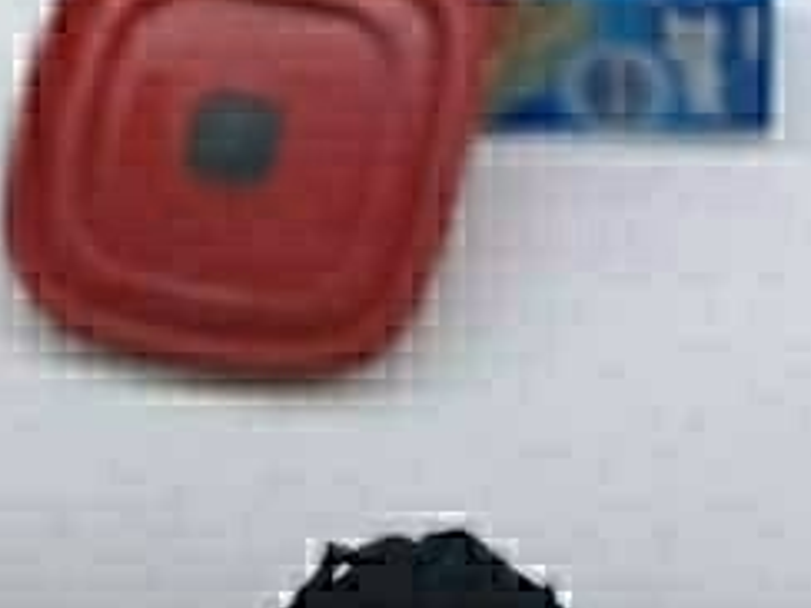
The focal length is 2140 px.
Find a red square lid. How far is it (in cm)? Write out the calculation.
Position in the image: (247, 131)
Edges: (29, 91), (454, 189)
Size in pixels = sqrt((454 - 29)^2 + (189 - 91)^2) = 436 px
Actual size: about 13.3 cm
Depth = focal length * actual size / size in pixels = 2140 * 13.3 / 436 = 65.3 cm
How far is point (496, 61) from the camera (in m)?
0.642
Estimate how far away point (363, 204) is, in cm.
61.3
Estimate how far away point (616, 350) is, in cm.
61.9
